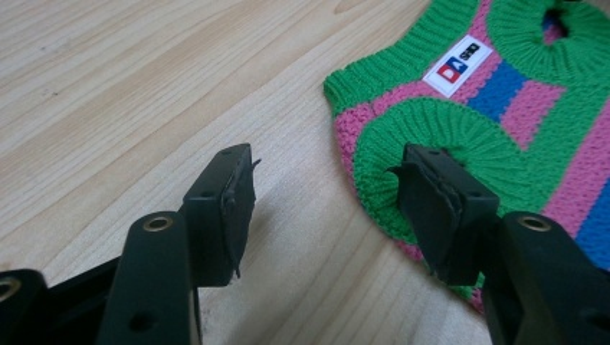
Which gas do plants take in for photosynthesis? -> Carbon dioxide
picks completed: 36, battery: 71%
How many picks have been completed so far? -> 36 picks have been completed so far.
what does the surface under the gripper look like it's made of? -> Wood or wood-look laminate
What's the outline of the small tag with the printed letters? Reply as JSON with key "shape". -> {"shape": "rectangle"}
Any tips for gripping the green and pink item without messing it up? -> Pinch gently, avoid snagging the yarn
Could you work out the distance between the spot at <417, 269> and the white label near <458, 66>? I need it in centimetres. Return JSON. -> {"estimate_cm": 9.2}
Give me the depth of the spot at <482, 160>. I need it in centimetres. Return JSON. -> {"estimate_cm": 11.9}
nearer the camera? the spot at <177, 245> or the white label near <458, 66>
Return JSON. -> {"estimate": "spot at <177, 245>"}
